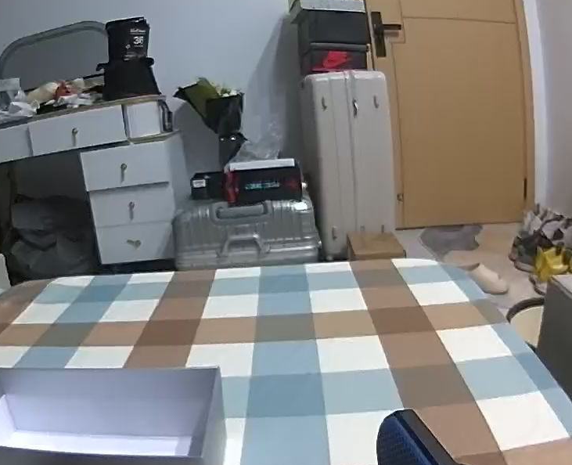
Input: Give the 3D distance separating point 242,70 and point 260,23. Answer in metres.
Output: 0.24 meters
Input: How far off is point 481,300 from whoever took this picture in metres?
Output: 0.55 meters
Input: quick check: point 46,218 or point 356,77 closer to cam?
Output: point 356,77
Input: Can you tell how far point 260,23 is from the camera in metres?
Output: 2.04 meters
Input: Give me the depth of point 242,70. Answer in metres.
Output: 2.10 meters
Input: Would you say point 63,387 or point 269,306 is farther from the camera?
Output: point 269,306
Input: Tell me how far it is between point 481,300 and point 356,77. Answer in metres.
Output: 1.26 meters
